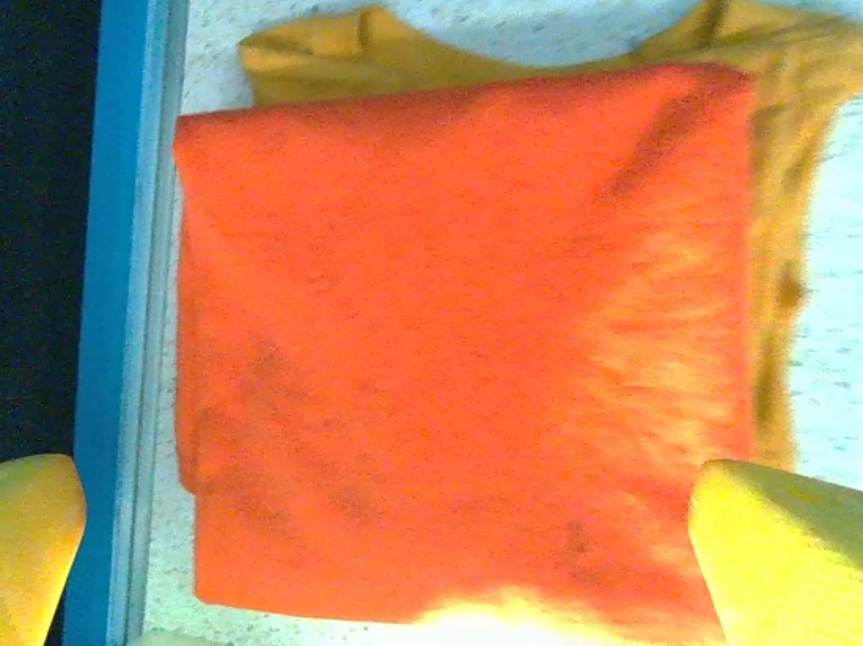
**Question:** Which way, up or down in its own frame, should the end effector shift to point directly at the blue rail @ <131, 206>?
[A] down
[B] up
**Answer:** [A]

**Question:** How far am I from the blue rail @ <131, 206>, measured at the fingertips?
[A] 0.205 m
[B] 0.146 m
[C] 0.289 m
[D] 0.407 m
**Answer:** [C]

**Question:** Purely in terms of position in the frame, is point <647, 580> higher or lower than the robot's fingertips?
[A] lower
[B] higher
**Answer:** [A]

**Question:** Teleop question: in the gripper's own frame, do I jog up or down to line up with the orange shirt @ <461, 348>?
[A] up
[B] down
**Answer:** [B]

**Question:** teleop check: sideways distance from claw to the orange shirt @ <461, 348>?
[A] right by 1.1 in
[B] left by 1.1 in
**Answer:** [A]

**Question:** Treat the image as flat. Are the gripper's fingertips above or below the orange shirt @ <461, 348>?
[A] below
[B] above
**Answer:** [A]

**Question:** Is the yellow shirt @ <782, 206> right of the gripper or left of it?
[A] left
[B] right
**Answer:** [B]

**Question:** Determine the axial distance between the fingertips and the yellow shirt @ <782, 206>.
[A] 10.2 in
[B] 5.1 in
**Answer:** [B]

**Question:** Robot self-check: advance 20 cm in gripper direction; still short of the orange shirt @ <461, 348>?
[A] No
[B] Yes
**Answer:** [A]

